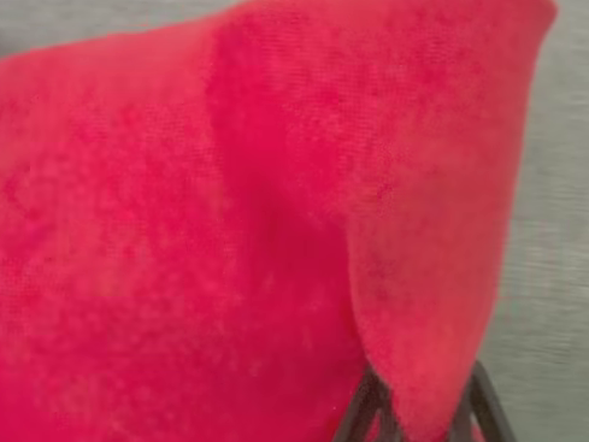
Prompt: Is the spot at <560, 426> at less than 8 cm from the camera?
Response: no

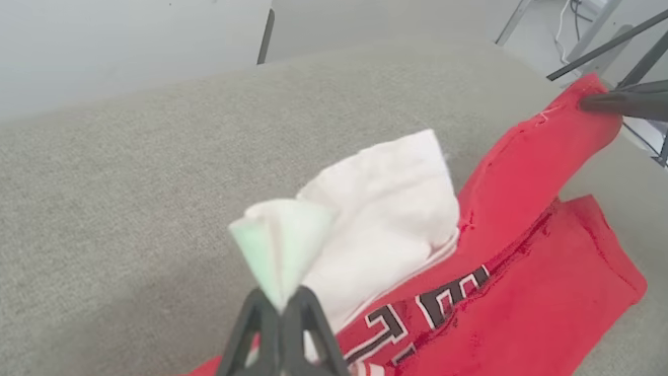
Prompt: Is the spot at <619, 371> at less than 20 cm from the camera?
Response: no

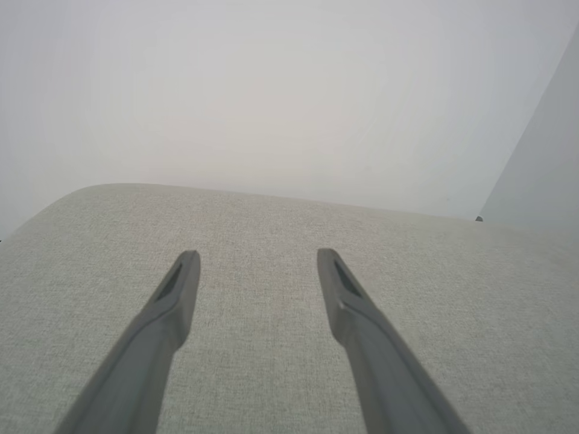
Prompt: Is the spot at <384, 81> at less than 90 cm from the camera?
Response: yes

